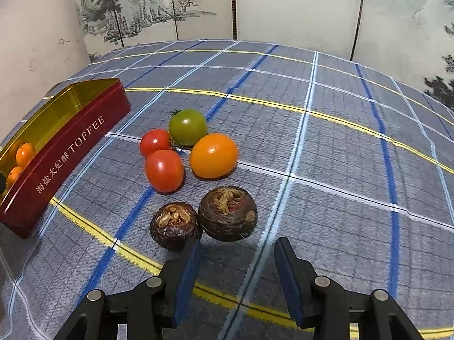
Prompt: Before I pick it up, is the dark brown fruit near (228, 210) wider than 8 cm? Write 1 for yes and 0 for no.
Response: 0

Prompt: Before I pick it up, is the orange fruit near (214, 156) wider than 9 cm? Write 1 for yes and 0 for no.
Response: 0

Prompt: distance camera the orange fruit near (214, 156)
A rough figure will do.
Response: About 15 cm

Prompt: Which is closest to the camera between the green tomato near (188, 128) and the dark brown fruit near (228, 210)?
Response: The dark brown fruit

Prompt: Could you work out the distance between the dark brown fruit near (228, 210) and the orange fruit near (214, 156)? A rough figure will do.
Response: About 5 cm

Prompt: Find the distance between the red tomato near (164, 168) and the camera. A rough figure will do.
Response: About 15 cm

